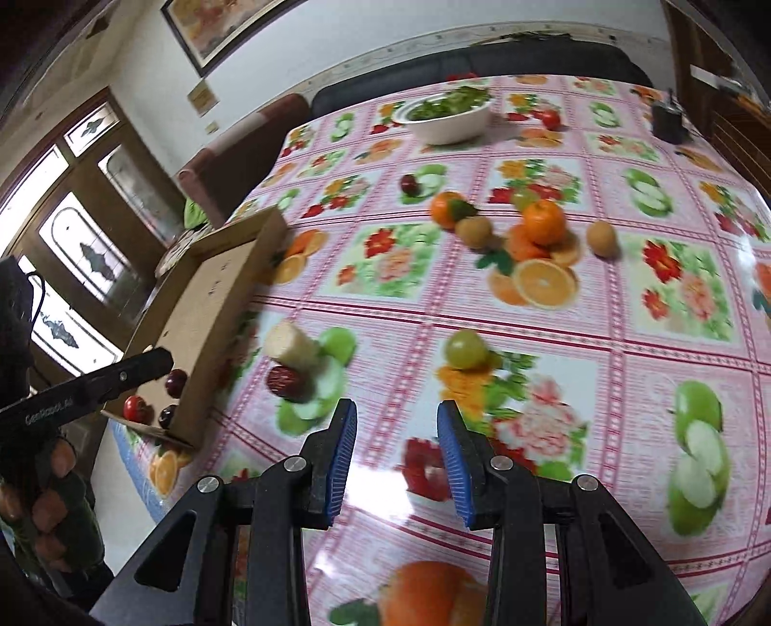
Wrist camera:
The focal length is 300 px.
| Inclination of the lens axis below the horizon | 45° |
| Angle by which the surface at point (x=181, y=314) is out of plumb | 88° |
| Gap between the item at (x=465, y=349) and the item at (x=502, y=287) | 1.6 inches |
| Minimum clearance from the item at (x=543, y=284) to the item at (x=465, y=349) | 1.9 inches |
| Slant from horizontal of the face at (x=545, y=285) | 1° |
